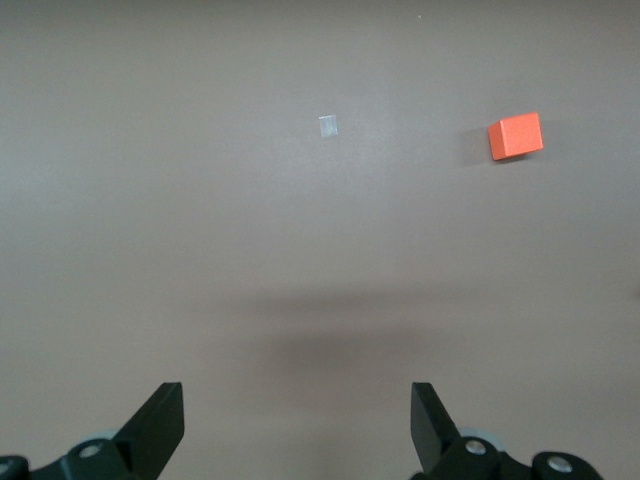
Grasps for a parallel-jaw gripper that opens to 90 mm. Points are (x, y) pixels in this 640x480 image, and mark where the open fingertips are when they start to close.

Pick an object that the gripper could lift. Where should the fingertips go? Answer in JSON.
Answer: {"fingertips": [[512, 111], [522, 163]]}

